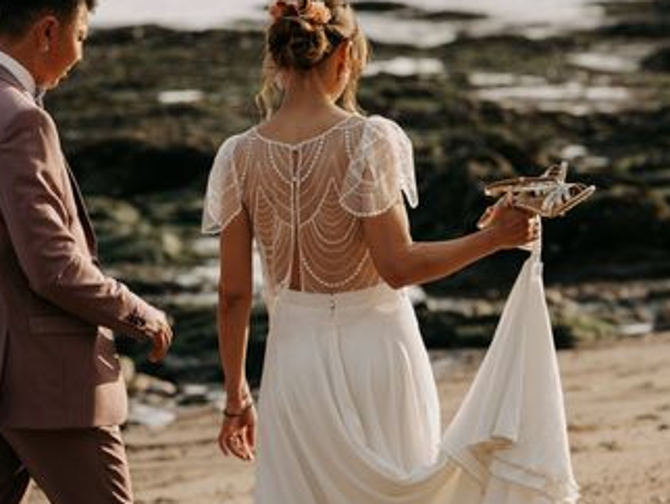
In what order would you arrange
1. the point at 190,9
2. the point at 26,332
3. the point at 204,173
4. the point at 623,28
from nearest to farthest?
the point at 26,332 → the point at 204,173 → the point at 623,28 → the point at 190,9

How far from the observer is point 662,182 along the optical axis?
55.6 ft

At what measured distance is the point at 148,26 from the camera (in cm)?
2760

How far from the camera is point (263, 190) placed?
5358mm

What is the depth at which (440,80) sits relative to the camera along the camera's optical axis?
888 inches

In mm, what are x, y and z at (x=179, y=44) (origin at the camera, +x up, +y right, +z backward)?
(2345, -1757, -25635)

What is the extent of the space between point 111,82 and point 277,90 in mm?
17600

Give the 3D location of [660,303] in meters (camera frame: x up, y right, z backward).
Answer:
(-0.32, 2.03, -14.11)

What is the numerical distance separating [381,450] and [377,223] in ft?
1.77

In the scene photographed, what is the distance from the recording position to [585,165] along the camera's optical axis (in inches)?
704

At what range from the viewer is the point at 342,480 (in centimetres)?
529

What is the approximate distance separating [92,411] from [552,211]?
1.15 m

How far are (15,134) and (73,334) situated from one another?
1.57ft

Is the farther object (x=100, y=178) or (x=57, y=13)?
(x=100, y=178)

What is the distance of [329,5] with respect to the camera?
17.0ft

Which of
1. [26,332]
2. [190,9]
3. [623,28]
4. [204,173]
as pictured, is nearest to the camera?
[26,332]

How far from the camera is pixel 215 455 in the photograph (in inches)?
422

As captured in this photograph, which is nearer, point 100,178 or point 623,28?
point 100,178

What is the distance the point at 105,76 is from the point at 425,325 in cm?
1064

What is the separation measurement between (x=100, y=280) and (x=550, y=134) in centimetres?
1446

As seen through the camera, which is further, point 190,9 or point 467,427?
point 190,9

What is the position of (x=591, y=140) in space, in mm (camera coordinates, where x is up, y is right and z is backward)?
(941, 2173, -19141)

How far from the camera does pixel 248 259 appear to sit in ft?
17.7
